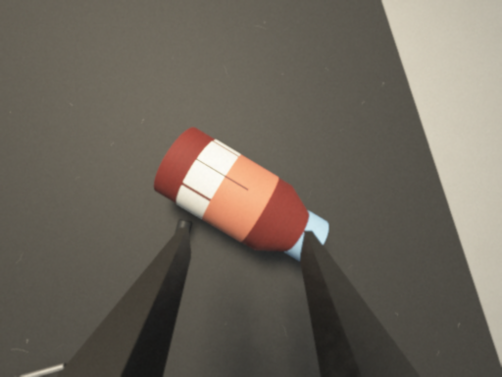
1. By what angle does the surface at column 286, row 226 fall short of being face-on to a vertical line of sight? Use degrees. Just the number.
29
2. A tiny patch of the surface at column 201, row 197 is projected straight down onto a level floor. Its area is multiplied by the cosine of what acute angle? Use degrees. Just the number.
36
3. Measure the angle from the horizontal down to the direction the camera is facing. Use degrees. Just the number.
79
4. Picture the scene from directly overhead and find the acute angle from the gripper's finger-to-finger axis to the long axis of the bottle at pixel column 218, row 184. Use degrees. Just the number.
29
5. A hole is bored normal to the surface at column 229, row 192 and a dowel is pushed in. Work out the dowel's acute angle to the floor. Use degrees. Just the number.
81
